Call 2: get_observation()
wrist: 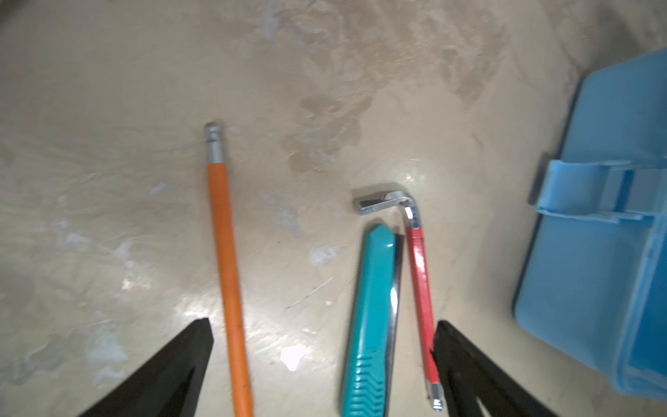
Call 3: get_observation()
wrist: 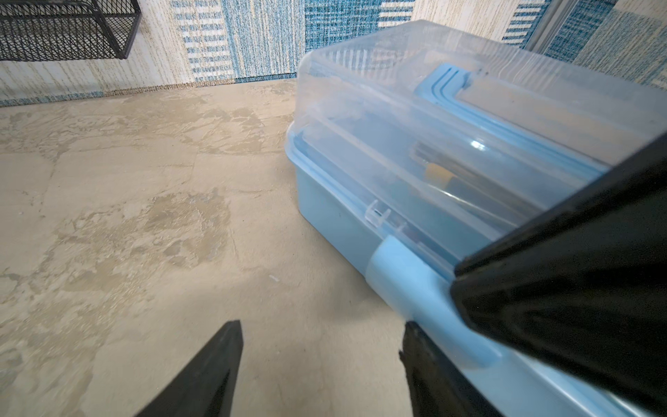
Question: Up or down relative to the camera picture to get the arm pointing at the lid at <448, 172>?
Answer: up

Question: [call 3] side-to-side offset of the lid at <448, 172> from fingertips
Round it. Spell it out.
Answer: right: six centimetres

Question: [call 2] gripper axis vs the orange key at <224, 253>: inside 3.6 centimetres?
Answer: no

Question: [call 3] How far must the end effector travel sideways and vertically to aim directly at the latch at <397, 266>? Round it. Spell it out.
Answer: right: three centimetres, up: three centimetres

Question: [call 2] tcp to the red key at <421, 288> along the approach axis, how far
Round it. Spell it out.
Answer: seven centimetres

